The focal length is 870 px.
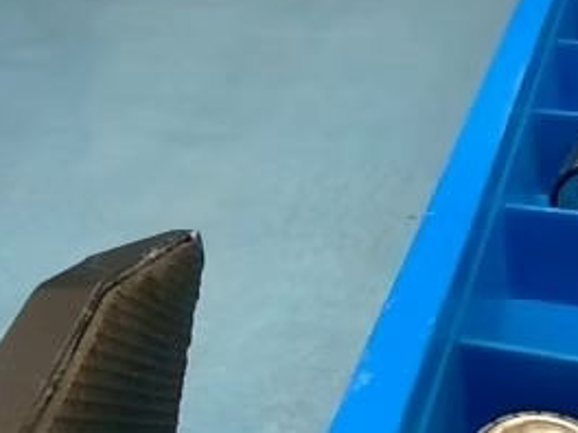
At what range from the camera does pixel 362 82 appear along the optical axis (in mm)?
412

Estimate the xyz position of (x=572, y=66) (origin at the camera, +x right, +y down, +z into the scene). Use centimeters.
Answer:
(11.3, -5.9, 33.0)

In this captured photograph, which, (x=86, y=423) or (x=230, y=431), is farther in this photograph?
(x=230, y=431)

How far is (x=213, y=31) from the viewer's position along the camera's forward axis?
485mm

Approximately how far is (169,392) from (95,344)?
0.02 meters

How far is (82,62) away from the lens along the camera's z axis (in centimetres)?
47.1

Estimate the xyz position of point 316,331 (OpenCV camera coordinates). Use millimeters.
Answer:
(9, 35, 274)

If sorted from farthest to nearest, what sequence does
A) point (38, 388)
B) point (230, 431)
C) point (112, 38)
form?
1. point (112, 38)
2. point (230, 431)
3. point (38, 388)

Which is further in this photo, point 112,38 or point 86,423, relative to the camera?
point 112,38

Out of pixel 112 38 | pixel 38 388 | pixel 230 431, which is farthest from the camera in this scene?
pixel 112 38

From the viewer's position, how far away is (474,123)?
248mm

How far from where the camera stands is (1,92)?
0.45 meters

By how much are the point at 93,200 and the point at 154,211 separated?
0.03 m

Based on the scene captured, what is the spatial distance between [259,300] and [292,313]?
1.4 cm

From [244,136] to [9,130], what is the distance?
113 mm

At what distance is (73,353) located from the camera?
2.98 inches

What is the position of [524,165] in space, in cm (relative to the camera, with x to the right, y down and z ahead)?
(7.5, -1.6, 26.9)

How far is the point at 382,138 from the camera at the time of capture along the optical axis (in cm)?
36.5

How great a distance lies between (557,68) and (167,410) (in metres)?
0.27

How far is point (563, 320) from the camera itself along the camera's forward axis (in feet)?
0.82

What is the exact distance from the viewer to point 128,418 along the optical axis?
0.08 m

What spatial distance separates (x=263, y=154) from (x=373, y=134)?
0.05 metres

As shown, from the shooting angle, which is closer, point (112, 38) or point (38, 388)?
point (38, 388)
